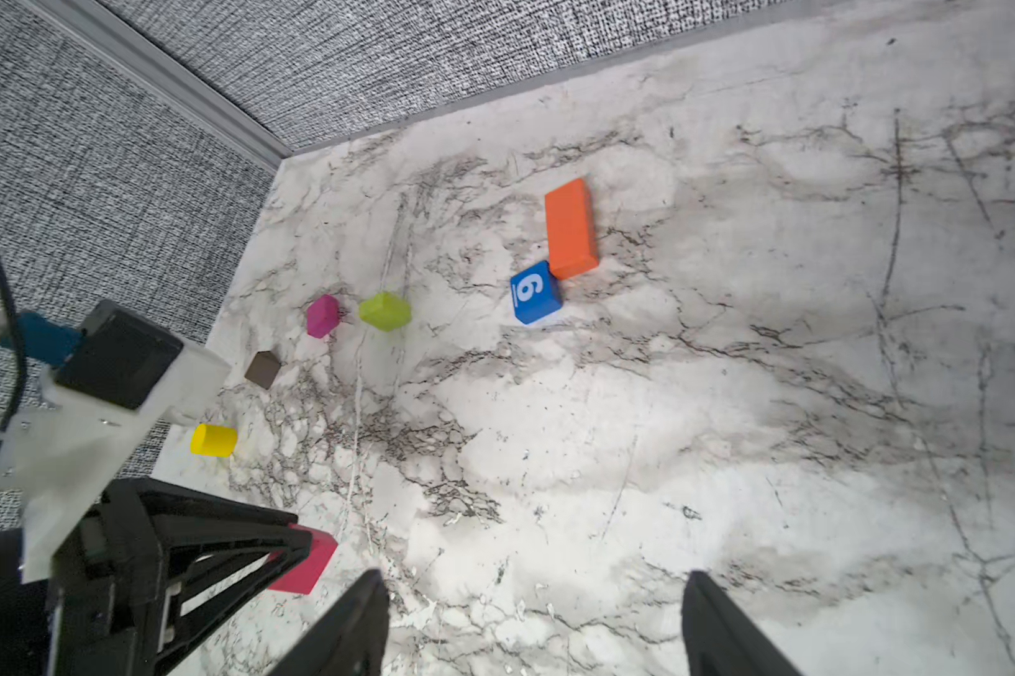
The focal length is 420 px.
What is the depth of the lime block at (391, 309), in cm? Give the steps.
Physical size: about 3.8 cm
Edges: (366, 322), (407, 301)
Size in pixels = sqrt((407 - 366)^2 + (322 - 301)^2) = 46 px
Depth = focal length * physical size / size in pixels = 420 * 3.8 / 46 = 34.7 cm
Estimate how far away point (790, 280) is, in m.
0.209
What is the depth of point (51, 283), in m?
0.504
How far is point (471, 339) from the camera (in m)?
0.313
